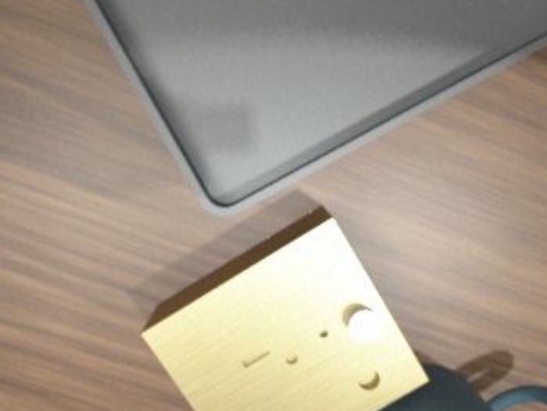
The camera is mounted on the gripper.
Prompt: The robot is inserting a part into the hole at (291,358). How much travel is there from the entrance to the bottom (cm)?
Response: 0.4

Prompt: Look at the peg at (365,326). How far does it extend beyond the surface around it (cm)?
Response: 1.2

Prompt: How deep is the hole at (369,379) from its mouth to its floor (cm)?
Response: 0.7

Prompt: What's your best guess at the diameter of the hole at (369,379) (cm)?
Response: 1.2

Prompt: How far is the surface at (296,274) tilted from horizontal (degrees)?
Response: 0

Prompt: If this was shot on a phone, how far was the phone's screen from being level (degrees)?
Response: 7

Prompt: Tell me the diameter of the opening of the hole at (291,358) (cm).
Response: 0.6

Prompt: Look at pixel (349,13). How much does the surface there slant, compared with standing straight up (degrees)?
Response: 90

